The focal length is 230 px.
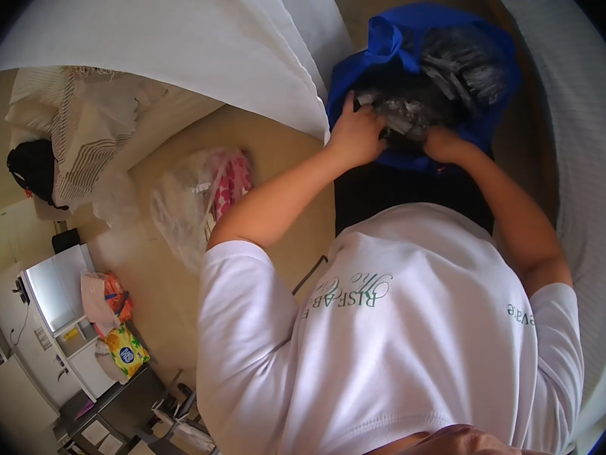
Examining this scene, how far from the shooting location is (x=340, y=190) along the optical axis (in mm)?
827

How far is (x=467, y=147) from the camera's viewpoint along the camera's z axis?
0.941ft

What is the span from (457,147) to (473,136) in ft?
0.141

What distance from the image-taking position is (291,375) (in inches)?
6.25

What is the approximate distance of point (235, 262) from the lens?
26.4 centimetres

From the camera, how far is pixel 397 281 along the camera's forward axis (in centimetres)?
18.3

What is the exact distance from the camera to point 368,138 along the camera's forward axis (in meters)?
0.355

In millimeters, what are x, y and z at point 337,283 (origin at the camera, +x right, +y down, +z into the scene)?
(31, 51, 207)

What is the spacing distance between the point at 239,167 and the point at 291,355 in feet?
2.181

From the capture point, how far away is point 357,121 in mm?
354

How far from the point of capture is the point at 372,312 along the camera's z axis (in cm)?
17.6

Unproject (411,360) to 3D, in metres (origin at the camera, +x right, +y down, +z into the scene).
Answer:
(0.086, 0.104, 0.148)

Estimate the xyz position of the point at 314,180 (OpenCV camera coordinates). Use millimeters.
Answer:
(16, -68, 335)

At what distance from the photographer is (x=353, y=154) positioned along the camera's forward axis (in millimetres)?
351
